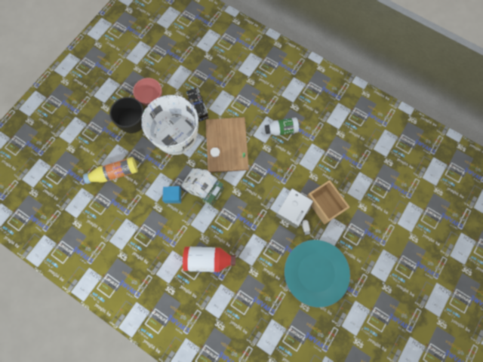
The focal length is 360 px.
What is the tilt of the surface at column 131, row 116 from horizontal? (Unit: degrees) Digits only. 0
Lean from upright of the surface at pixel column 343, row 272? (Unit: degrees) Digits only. 78
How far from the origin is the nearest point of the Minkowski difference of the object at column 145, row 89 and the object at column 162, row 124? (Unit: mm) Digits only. 51
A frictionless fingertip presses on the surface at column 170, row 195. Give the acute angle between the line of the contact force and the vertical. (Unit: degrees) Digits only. 1
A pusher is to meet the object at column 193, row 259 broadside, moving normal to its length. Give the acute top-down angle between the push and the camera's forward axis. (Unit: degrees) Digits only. 2
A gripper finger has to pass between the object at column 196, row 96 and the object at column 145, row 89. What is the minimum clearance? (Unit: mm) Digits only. 81
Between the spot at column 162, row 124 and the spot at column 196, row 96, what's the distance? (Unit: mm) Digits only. 141
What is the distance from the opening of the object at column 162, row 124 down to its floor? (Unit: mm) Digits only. 112
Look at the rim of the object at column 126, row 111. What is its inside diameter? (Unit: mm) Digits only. 96
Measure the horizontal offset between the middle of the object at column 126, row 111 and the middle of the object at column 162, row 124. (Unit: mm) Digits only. 157
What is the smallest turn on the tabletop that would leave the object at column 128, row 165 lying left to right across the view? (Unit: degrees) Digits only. 18
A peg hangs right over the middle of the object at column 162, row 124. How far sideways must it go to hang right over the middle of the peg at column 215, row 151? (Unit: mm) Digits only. 142
